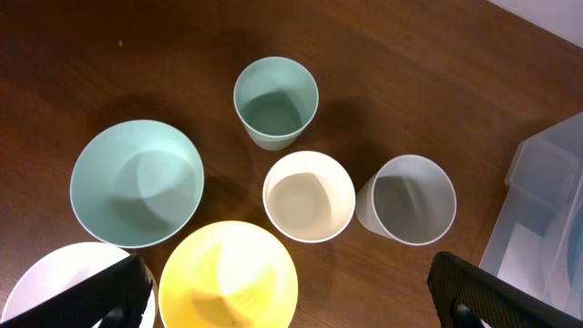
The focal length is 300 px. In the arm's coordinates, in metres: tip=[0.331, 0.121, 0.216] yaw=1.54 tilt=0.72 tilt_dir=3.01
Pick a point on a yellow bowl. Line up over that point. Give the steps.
Yellow bowl: pixel (230, 277)
Where the gripper would land: (274, 251)
Gap right in the picture ≈ -0.044 m
Gap up in the picture ≈ -0.026 m
Picture right, in the arm's axes = (cos(yaw), sin(yaw)) = (cos(1.54), sin(1.54)) = (0.031, 1.000)
Picture up, in the arm's axes = (-sin(yaw), cos(yaw)) = (-1.000, 0.031)
Move = gap right · picture right + gap up · picture up = -0.044 · (0.031, 1.000) + (-0.026) · (-1.000, 0.031) = (0.025, -0.045) m
New position = tip + move = (0.331, 0.121) + (0.025, -0.045) = (0.356, 0.076) m
Distance to move = √(0.025² + (-0.045)²) = 0.051 m
Lined up before the move (within 0.02 m)? 0.051 ≥ 0.02, so no
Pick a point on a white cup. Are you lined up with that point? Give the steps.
White cup: pixel (308, 188)
Where the gripper would land: (274, 251)
Gap right in the picture ≈ 0.037 m
Gap up in the picture ≈ 0.068 m
Picture right, in the arm's axes = (cos(yaw), sin(yaw)) = (cos(1.54), sin(1.54)) = (0.031, 1.000)
Picture up, in the arm's axes = (-sin(yaw), cos(yaw)) = (-1.000, 0.031)
Move = gap right · picture right + gap up · picture up = 0.037 · (0.031, 1.000) + 0.068 · (-1.000, 0.031) = (-0.067, 0.039) m
New position = tip + move = (0.331, 0.121) + (-0.067, 0.039) = (0.264, 0.160) m
Distance to move = √((-0.067)² + 0.039²) = 0.078 m
Lined up (within 0.02 m)? 0.078 ≥ 0.02, so no
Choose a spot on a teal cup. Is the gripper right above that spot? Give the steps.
Teal cup: pixel (138, 174)
Where the gripper would land: (274, 251)
Gap right in the picture ≈ -0.146 m
Gap up in the picture ≈ 0.079 m
Picture right, in the arm's axes = (cos(yaw), sin(yaw)) = (cos(1.54), sin(1.54)) = (0.031, 1.000)
Picture up, in the arm's axes = (-sin(yaw), cos(yaw)) = (-1.000, 0.031)
Move = gap right · picture right + gap up · picture up = -0.146 · (0.031, 1.000) + 0.079 · (-1.000, 0.031) = (-0.084, -0.144) m
New position = tip + move = (0.331, 0.121) + (-0.084, -0.144) = (0.247, -0.023) m
Distance to move = √((-0.084)² + (-0.144)²) = 0.167 m
Lined up (within 0.02 m)? 0.167 ≥ 0.02, so no
